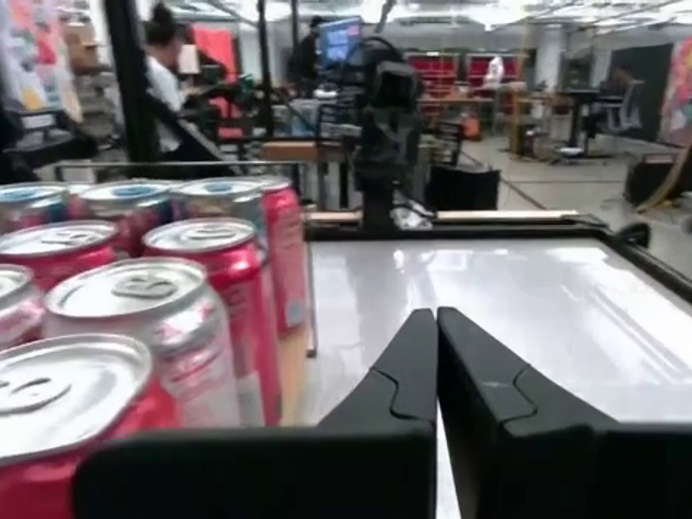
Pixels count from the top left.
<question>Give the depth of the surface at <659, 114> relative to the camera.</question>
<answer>187.9 in</answer>
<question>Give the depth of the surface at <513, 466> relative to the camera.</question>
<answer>2.3 in</answer>
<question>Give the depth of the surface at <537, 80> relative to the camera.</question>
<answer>197.2 in</answer>
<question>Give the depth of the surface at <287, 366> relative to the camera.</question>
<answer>12.5 in</answer>
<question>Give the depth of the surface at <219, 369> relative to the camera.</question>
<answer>7.4 in</answer>
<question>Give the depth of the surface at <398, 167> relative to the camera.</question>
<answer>28.1 in</answer>
